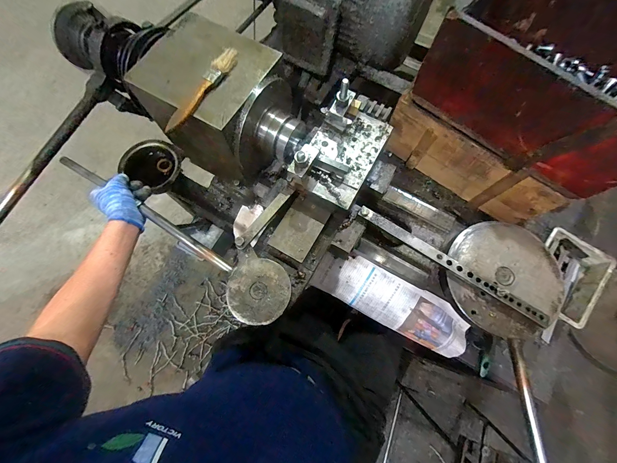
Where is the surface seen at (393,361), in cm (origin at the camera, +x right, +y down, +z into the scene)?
(18.0, 27.5, 57.6)

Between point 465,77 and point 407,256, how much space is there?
307 millimetres

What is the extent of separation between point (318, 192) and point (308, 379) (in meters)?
0.329

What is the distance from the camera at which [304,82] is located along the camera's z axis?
0.638m

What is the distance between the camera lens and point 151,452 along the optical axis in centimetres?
20.0

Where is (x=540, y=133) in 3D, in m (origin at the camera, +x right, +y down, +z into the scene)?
(0.358, -0.152, 0.421)

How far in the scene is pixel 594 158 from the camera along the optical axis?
40.3 cm

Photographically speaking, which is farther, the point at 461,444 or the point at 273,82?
the point at 461,444

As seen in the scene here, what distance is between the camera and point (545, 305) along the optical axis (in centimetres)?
44.2

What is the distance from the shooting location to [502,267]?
1.506 ft

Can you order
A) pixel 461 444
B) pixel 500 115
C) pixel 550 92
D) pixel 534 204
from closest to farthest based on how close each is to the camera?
pixel 550 92 < pixel 500 115 < pixel 534 204 < pixel 461 444

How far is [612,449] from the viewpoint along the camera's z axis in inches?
44.57

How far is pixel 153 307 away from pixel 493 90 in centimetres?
143.1

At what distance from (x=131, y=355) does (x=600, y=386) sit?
2.026 m

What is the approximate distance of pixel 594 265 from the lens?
0.576 m

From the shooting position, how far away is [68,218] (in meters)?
1.459

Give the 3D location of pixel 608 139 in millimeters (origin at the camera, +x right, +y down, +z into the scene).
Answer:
(409, -125, 372)

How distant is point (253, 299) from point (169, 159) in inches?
17.05

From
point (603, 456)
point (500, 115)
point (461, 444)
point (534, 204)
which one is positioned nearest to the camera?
point (500, 115)

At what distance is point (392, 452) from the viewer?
1.121 m

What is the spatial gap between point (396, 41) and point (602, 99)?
334 mm

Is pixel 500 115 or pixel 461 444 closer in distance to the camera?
pixel 500 115

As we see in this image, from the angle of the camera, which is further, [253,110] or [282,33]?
[282,33]
